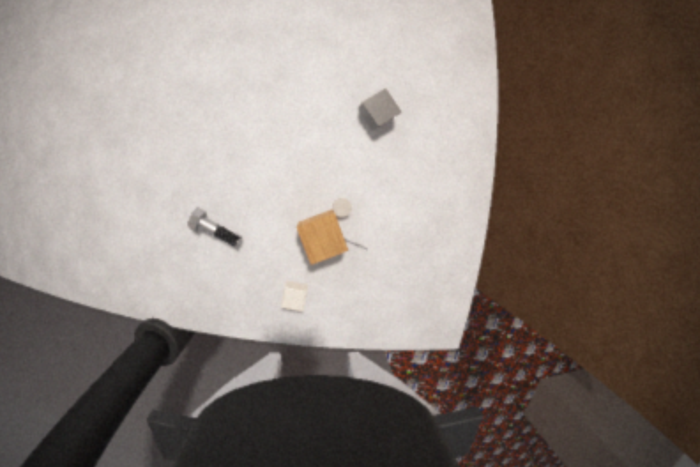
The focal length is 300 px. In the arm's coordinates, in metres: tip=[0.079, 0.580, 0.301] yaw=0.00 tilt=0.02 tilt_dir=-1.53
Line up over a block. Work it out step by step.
Block: at (322, 236)
Going straight down, the gripper lands at: (312, 242)
Offset right in the picture ~ 0.013 m
Offset up in the picture ~ 0.009 m
Picture right, in the arm's axes = (cos(yaw), sin(yaw)) = (cos(0.00), sin(0.00)) = (1.000, 0.000)
Picture up, in the arm's axes = (-sin(yaw), cos(yaw)) = (0.000, 1.000)
Move = offset right * picture right + offset up * picture up = 0.013 * (1.000, 0.000) + 0.009 * (0.000, 1.000) = (0.013, 0.009) m
New position = tip + move = (0.079, 0.580) + (0.013, 0.009) = (0.092, 0.589) m
Length of the move = sqrt(0.013**2 + 0.009**2) = 0.016 m
Lined up to begin with (within 0.02 m)? 0.016 < 0.02, so yes
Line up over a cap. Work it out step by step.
Cap: at (342, 207)
Going straight down, the gripper lands at: (312, 242)
Offset right in the picture ~ 0.041 m
Offset up in the picture ~ 0.041 m
Picture right, in the arm's axes = (cos(yaw), sin(yaw)) = (cos(0.00), sin(0.00)) = (1.000, 0.000)
Picture up, in the arm's axes = (-sin(yaw), cos(yaw)) = (0.000, 1.000)
Move = offset right * picture right + offset up * picture up = 0.041 * (1.000, 0.000) + 0.041 * (0.000, 1.000) = (0.041, 0.041) m
New position = tip + move = (0.079, 0.580) + (0.041, 0.041) = (0.120, 0.621) m
Length of the move = sqrt(0.041**2 + 0.041**2) = 0.058 m
Lined up to begin with (within 0.02 m)? 0.058 >= 0.02, so no
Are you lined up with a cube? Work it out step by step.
Cube: at (294, 296)
Going straight down, the gripper lands at: (312, 242)
Offset right in the picture ~ -0.026 m
Offset up in the picture ~ -0.081 m
Picture right, in the arm's axes = (cos(yaw), sin(yaw)) = (cos(0.00), sin(0.00)) = (1.000, 0.000)
Picture up, in the arm's axes = (-sin(yaw), cos(yaw)) = (0.000, 1.000)
Move = offset right * picture right + offset up * picture up = -0.026 * (1.000, 0.000) + (-0.081) * (0.000, 1.000) = (-0.026, -0.081) m
New position = tip + move = (0.079, 0.580) + (-0.026, -0.081) = (0.053, 0.499) m
Length of the move = sqrt((-0.026)**2 + (-0.081)**2) = 0.085 m
Lined up (within 0.02 m)? 0.085 >= 0.02, so no
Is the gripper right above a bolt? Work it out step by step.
Bolt: at (202, 223)
Going straight down, the gripper lands at: (312, 242)
Offset right in the picture ~ -0.156 m
Offset up in the picture ~ 0.022 m
Picture right, in the arm's axes = (cos(yaw), sin(yaw)) = (cos(0.00), sin(0.00)) = (1.000, 0.000)
Picture up, in the arm's axes = (-sin(yaw), cos(yaw)) = (0.000, 1.000)
Move = offset right * picture right + offset up * picture up = -0.156 * (1.000, 0.000) + 0.022 * (0.000, 1.000) = (-0.156, 0.022) m
New position = tip + move = (0.079, 0.580) + (-0.156, 0.022) = (-0.077, 0.602) m
Length of the move = sqrt((-0.156)**2 + 0.022**2) = 0.158 m
Lined up (within 0.02 m)? 0.158 >= 0.02, so no
